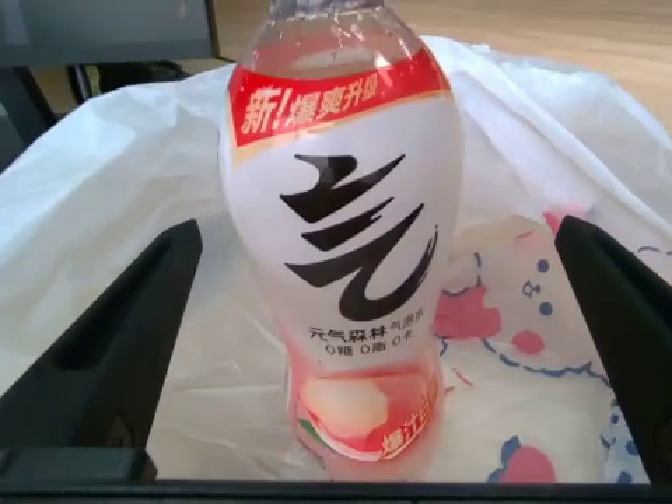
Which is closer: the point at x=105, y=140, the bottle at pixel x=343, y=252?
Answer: I'd say the bottle at pixel x=343, y=252.
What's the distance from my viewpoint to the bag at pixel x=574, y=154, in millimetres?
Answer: 207 millimetres.
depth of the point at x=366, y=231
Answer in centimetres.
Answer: It's about 10.5 centimetres away.
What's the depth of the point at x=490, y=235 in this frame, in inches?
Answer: It's roughly 10.3 inches from the lens.
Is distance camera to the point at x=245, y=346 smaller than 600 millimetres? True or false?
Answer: true
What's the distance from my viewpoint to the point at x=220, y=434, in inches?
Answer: Roughly 8.5 inches from the viewpoint.
